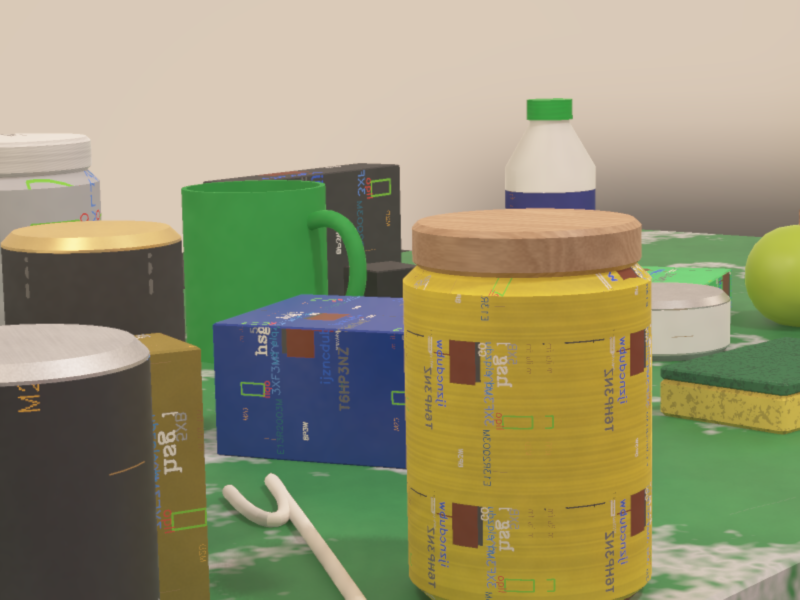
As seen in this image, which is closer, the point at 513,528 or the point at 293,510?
the point at 513,528

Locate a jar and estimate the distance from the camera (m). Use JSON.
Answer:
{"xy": [528, 406], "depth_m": 0.600}

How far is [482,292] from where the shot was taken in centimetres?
59.9

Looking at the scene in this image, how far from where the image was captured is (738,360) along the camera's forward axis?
36.92 inches

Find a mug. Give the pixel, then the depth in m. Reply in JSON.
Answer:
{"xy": [257, 249], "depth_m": 1.081}

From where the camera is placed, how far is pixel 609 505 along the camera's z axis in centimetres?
61.2

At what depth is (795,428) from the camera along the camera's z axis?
884 millimetres

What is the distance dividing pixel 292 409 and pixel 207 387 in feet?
0.623

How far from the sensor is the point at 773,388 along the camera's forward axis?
879 mm

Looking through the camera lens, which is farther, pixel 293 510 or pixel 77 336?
pixel 293 510

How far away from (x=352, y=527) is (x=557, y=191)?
0.502 meters

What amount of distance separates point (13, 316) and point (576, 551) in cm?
22.3

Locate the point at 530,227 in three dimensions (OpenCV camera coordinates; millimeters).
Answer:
(42, -24, 609)

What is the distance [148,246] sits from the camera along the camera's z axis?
2.209 feet

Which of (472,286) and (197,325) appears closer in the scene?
(472,286)

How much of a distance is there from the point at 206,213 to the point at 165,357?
0.467 meters

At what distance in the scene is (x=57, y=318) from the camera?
0.667 metres

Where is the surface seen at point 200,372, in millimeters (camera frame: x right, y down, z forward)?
(-67, 24, 632)

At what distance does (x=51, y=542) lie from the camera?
491mm
